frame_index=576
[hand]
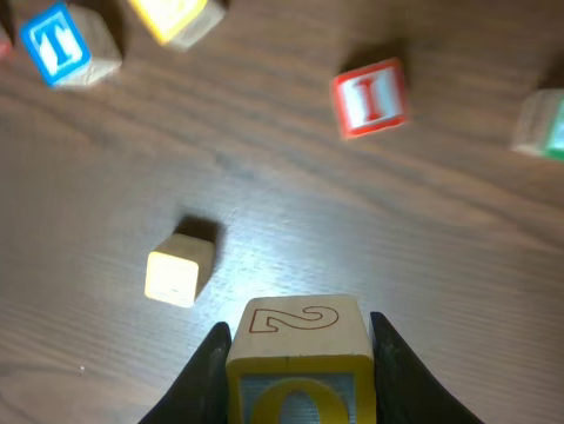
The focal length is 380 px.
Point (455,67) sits 194 millimetres from the camera.
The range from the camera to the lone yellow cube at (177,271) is 220 millimetres.
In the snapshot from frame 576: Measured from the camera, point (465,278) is 226 millimetres away.
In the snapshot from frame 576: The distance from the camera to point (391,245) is 227 millimetres.
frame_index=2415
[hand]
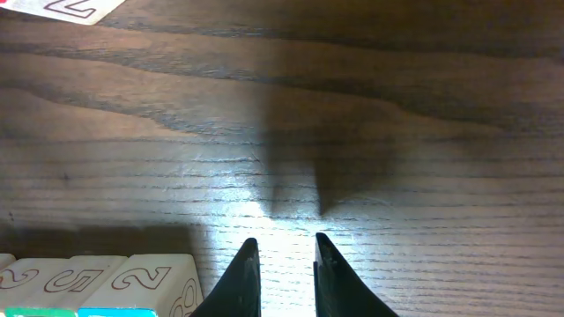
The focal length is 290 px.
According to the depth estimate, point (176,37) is 97 millimetres from the camera.
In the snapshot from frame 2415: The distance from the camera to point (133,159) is 112 millimetres.
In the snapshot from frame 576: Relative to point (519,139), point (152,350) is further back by 83 millimetres.
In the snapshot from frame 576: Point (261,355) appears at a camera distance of 74 millimetres.
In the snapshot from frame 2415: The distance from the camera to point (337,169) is 102 millimetres.
